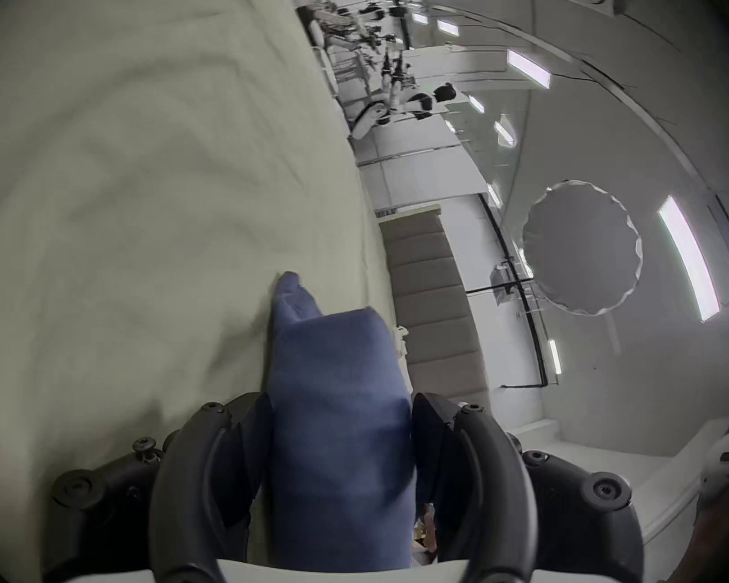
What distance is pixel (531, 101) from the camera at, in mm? approximately 4695 millimetres
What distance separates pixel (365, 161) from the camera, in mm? approximately 3385 millimetres
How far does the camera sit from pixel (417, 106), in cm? approximately 200.9 centimetres
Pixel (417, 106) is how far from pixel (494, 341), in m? approximately 6.162 metres
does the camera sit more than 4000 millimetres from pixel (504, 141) yes
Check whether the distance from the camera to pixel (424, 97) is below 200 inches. yes
